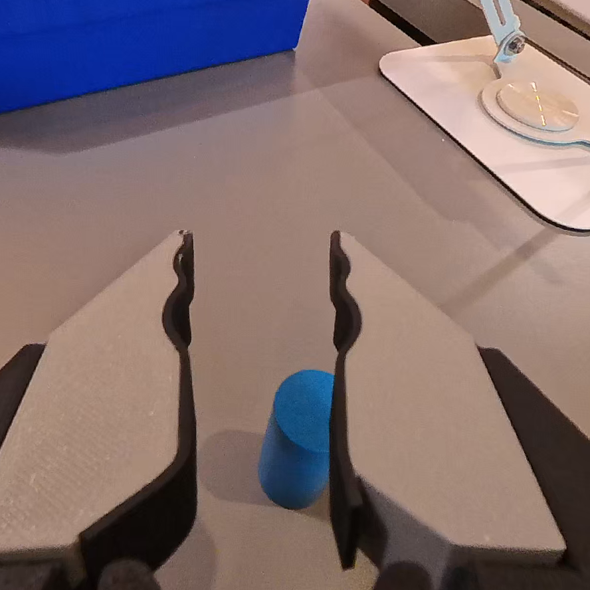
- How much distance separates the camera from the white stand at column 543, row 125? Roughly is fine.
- 16 inches
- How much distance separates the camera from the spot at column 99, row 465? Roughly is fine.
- 3 inches
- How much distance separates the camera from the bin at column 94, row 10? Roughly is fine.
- 13 inches
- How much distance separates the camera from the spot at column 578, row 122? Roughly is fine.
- 17 inches
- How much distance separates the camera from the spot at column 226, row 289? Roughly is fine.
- 11 inches
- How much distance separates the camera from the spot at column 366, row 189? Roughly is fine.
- 14 inches
